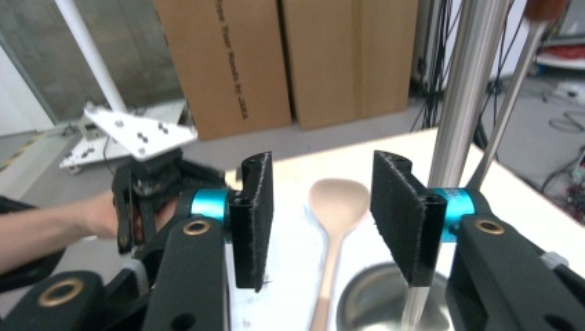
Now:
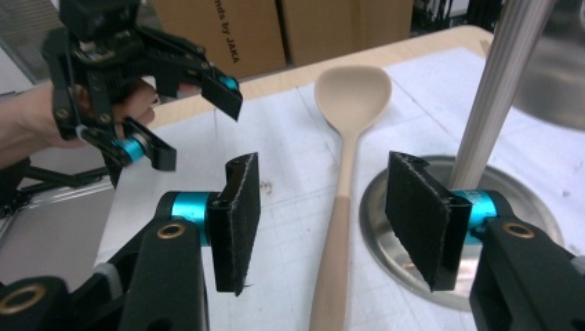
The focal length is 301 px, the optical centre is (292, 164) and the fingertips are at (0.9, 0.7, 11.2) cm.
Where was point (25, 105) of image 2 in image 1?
[87, 212]
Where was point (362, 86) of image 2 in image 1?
[347, 194]
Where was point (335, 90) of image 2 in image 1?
[326, 195]
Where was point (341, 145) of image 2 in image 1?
[327, 245]
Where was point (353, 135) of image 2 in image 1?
[338, 236]
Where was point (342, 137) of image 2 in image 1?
[329, 237]
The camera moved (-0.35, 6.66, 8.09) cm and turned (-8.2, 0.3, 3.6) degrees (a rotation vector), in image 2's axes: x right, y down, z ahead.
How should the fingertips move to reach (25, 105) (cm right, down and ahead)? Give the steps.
Match in image 1: (87, 212)
Lens distortion: small
Without the rotation = (87, 212) rotated by (8.2, -0.3, -3.6) degrees = (90, 181)
Parallax in y = 181 - 105 = 76 px
Pixels from centre = 181 - 164 = 17 px
Depth = (focal length × move down - pixels from centre × move ahead) / parallax = (301 × 6.66 - 17 × 8.09) / 76 = (2004.66 - 137.53) / 76 = 1867.13 / 76 = 24.6 cm
Right of the camera ≈ -22.1 cm
Down from the camera ≈ -4.9 cm
Offset = (right, down, depth) - fingertips = (-22.1, -4.9, 24.6) - (0.9, 0.7, 11.2) = (-23.0, -5.6, 13.4) cm
Between the fingers? no
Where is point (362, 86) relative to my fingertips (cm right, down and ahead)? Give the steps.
Match in image 1: (347, 194)
Lens distortion: small
Without the rotation = (347, 194) rotated by (8.2, -0.3, -3.6) degrees = (346, 147)
Parallax in y = 147 - 86 = 61 px
Pixels from centre = 147 - 164 = -17 px
Depth = (focal length × move down - pixels from centre × move ahead) / parallax = (301 × 6.66 - (-17) × 8.09) / 61 = (2004.66 - (-137.53)) / 61 = 2142.19 / 61 = 35.1 cm
Right of the camera = (x - centre x) × depth / focal length = (362 - 292) × 35.1 / 301 = 8.2 cm
Down from the camera = (y - centre y) × depth / focal length = (86 - 164) × 35.1 / 301 = -9.1 cm
Offset = (right, down, depth) - fingertips = (8.2, -9.1, 35.1) - (0.9, 0.7, 11.2) = (7.3, -9.8, 23.9) cm
Between the fingers? no
